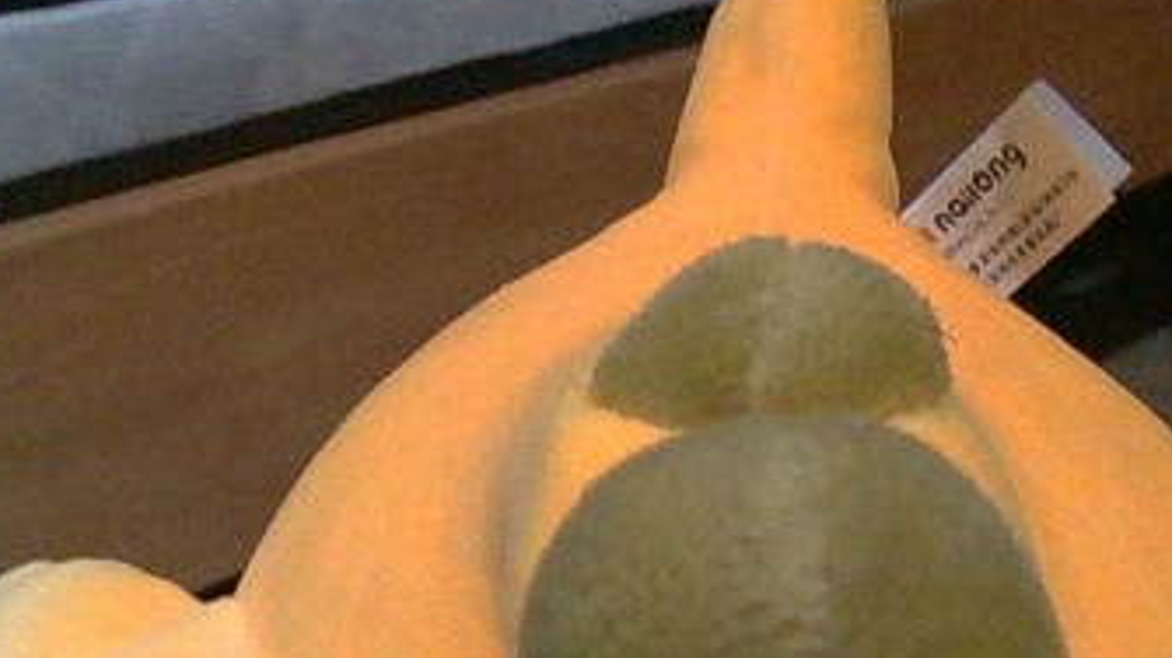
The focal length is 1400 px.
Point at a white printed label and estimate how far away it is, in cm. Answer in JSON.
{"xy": [1026, 215], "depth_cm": 19.9}
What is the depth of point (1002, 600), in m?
0.07
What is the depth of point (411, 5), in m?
0.59
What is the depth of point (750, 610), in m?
0.06
